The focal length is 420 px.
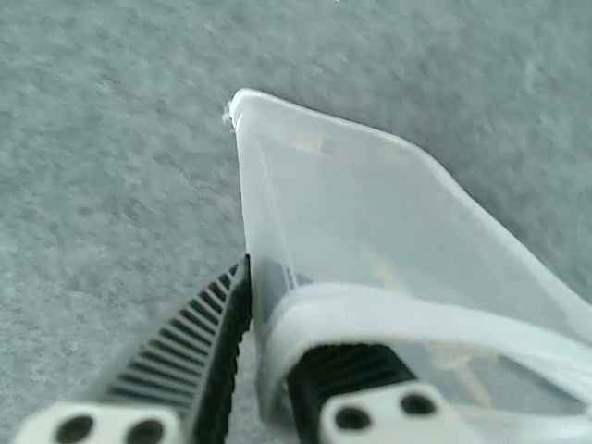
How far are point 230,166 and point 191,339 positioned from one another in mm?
201

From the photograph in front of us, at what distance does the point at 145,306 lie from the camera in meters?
0.272

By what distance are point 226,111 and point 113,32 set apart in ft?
0.291

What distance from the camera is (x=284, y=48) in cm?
29.4

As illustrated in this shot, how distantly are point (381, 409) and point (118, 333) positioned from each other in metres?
0.239

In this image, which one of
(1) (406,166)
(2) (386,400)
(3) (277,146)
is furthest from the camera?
(1) (406,166)

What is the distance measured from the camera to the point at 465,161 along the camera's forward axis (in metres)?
0.309

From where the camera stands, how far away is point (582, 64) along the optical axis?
333 mm

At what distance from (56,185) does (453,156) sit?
0.897ft

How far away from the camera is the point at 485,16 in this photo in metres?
0.323

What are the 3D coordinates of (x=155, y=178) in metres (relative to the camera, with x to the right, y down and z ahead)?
(-0.093, -0.030, 0.277)

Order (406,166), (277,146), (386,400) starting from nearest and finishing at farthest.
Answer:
(386,400) < (277,146) < (406,166)

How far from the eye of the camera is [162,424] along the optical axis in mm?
71

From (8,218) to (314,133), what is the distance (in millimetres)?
202

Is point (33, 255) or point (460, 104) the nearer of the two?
point (33, 255)

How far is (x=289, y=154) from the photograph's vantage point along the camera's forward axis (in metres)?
0.260

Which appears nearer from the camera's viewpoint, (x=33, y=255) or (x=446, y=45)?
(x=33, y=255)

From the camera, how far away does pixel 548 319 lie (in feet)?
0.944

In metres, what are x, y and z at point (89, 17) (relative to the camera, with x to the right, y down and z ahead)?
(-0.136, -0.136, 0.275)

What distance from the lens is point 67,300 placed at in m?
0.267

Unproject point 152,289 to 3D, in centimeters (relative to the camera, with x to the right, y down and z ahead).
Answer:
(-9.4, 4.2, 27.3)

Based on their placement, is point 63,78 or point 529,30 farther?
point 529,30

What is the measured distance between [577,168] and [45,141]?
0.382 meters
